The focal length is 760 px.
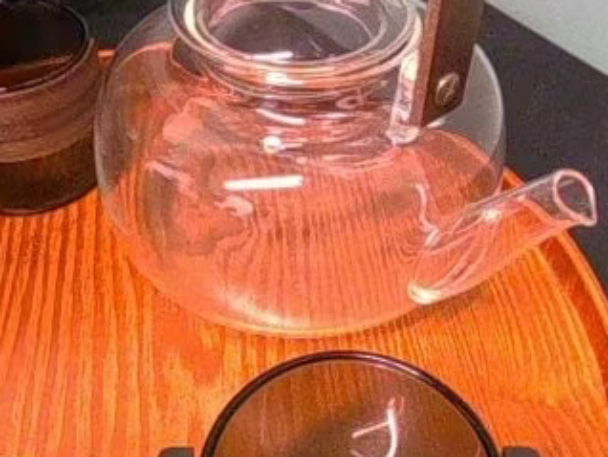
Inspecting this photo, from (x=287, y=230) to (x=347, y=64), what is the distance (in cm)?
5.2

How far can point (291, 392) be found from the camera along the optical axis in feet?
0.609

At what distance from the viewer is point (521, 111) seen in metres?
0.368

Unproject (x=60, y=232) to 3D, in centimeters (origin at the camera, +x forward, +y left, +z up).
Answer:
(29.9, 9.6, -0.2)

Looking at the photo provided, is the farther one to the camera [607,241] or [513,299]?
[607,241]

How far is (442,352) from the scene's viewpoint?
25.8 cm

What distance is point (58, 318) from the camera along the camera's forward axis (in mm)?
269

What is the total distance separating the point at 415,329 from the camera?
0.873 ft

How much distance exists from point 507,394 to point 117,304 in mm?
140

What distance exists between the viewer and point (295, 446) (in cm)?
19.7

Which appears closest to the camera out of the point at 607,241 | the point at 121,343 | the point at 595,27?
the point at 121,343

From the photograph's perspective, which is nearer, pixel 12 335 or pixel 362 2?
pixel 362 2

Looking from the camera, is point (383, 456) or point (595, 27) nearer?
point (383, 456)

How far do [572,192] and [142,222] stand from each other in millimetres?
136

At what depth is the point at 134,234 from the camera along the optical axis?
0.842 ft

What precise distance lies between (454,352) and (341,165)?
83 millimetres

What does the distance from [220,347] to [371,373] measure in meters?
0.088

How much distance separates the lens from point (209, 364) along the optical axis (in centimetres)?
25.5

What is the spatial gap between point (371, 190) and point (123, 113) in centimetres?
9.0

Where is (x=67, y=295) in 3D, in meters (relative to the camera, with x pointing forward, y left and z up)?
(0.277, 0.086, -0.025)

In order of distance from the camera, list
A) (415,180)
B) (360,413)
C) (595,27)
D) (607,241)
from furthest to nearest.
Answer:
(595,27), (607,241), (415,180), (360,413)

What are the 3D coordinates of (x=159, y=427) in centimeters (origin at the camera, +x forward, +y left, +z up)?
(23.8, 4.6, -6.3)

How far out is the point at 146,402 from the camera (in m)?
0.244
